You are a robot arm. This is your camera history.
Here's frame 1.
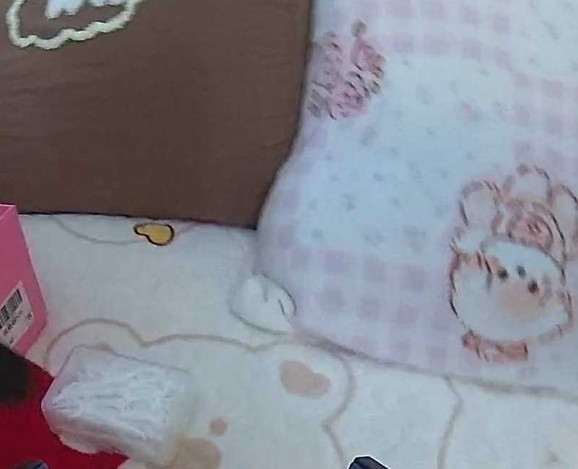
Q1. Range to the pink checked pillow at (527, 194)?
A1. 349 mm

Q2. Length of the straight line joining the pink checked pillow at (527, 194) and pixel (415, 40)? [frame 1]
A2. 133 mm

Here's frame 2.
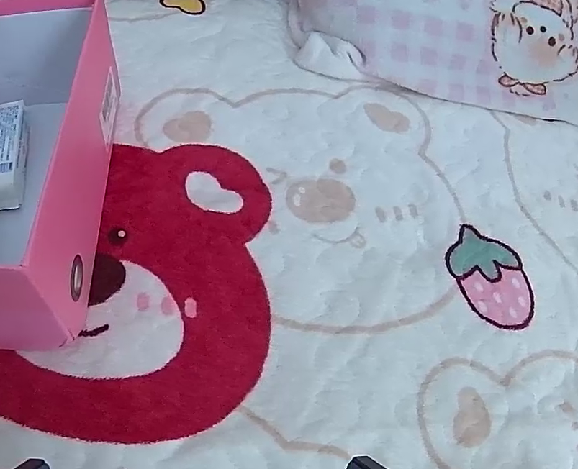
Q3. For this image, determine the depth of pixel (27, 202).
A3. 326 mm

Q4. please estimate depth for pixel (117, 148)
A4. 361 mm

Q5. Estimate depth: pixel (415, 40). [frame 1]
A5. 370 mm

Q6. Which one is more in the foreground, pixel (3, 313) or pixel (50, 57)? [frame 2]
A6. pixel (3, 313)

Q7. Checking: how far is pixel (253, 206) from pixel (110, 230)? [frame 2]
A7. 94 mm

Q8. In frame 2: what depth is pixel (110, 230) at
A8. 326 mm

